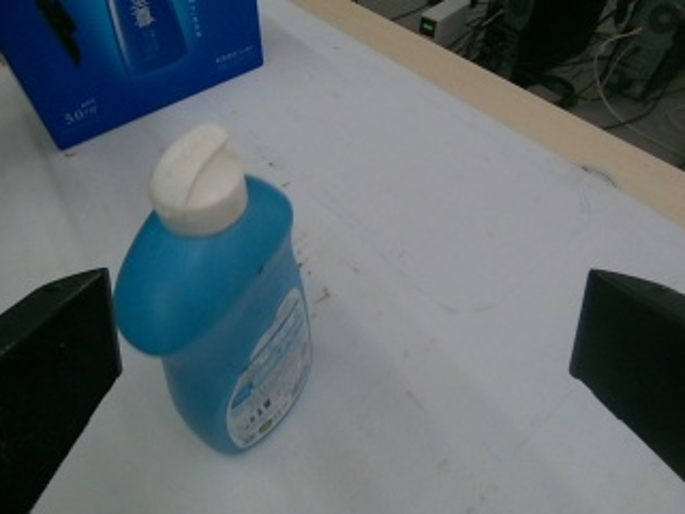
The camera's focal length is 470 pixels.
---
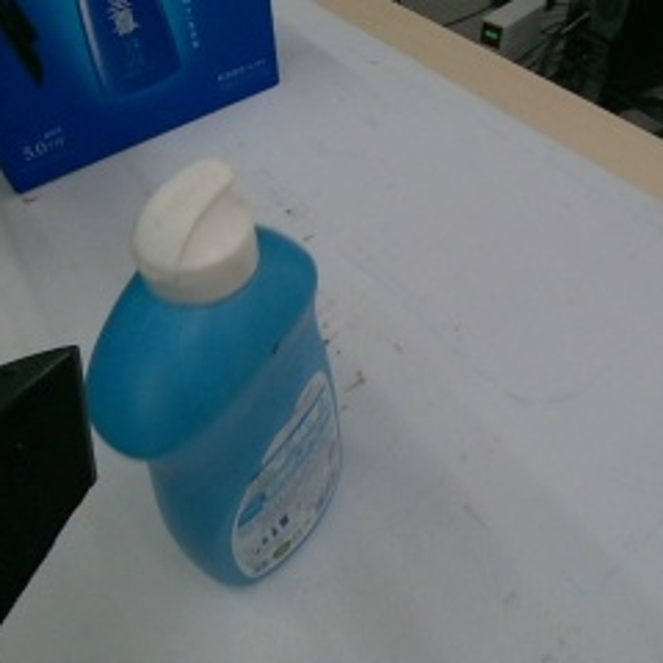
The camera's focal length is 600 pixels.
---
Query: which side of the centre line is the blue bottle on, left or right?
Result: left
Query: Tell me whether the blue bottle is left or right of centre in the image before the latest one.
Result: left
